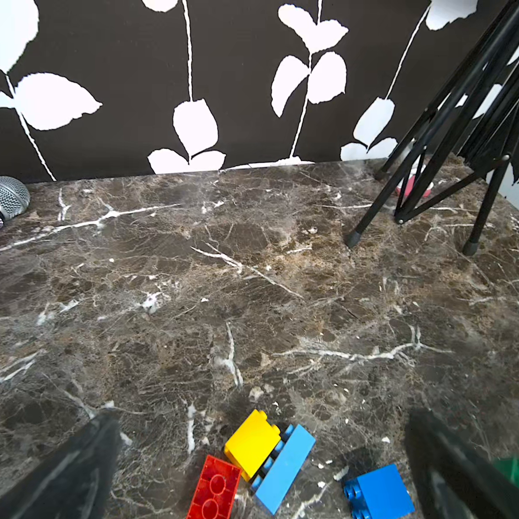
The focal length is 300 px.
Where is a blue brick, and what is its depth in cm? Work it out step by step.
Pixel: (377, 493)
Edges: (351, 508), (405, 487)
Apparent size = √((405 - 351)² + (508 - 487)²) = 58 px
Physical size ≈ 4.8 cm
Depth = focal length × physical size / apparent size = 300 × 4.8 / 58 = 24.8 cm
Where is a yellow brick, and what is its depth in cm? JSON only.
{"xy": [248, 447], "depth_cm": 25.2}
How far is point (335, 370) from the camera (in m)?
0.338
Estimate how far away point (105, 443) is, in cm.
8.8
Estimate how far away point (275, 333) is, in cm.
35.7
